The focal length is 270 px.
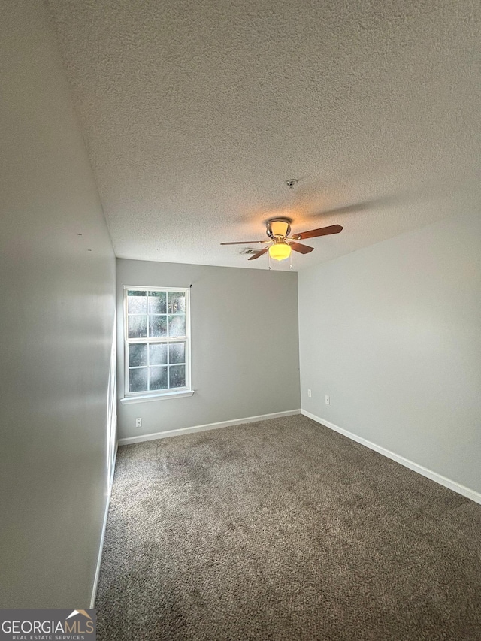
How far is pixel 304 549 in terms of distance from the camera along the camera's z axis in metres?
1.86

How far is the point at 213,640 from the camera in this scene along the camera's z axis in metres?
1.32

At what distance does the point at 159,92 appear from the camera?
1.11 meters

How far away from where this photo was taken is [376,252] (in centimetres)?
321

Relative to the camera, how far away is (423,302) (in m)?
2.73

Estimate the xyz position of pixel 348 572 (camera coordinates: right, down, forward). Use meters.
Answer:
(0.67, 1.57, 1.68)

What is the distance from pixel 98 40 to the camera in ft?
2.97

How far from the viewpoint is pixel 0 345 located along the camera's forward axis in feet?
1.57

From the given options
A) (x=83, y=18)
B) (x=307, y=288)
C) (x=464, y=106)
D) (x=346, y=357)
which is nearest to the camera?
(x=83, y=18)

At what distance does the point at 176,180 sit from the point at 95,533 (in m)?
2.26

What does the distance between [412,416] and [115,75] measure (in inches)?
138

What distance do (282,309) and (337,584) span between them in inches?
138

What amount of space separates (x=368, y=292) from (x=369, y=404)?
1.39 m

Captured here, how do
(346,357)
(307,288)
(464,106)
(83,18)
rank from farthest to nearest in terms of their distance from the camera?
1. (307,288)
2. (346,357)
3. (464,106)
4. (83,18)

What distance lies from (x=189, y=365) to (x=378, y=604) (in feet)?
10.2

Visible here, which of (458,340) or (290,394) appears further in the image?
(290,394)

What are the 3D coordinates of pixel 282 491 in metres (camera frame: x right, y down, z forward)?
(0.40, 1.61, 2.54)

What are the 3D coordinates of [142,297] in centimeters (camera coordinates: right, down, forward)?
(-141, -33, 387)

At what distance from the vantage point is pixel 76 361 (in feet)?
3.73

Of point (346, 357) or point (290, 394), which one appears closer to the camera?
point (346, 357)

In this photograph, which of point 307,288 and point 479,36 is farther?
point 307,288

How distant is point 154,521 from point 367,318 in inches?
120

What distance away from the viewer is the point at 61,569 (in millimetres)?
864
